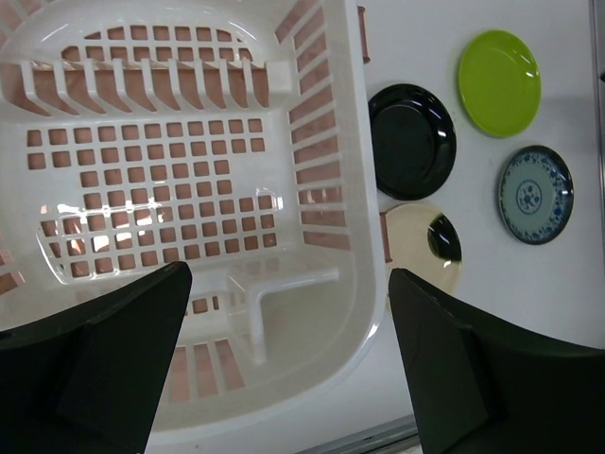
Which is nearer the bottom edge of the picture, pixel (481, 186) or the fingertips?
the fingertips
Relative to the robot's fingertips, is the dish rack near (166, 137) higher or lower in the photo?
higher
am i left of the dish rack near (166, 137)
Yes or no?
no
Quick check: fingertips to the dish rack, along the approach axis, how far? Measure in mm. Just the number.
238
